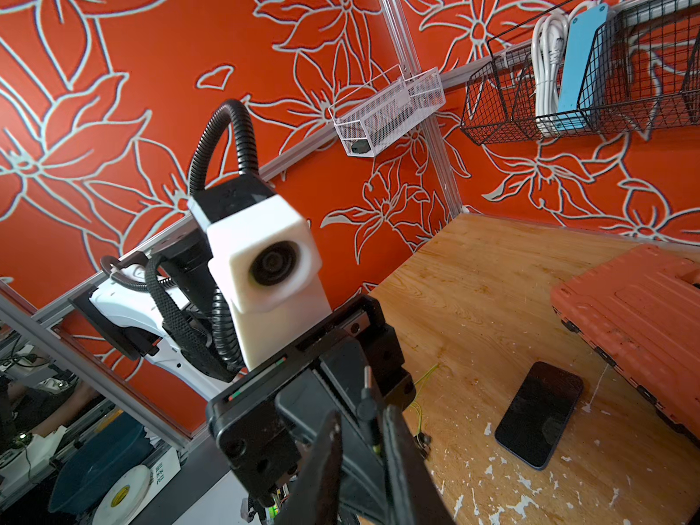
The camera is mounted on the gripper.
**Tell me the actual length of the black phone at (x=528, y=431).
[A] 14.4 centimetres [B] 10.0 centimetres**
A

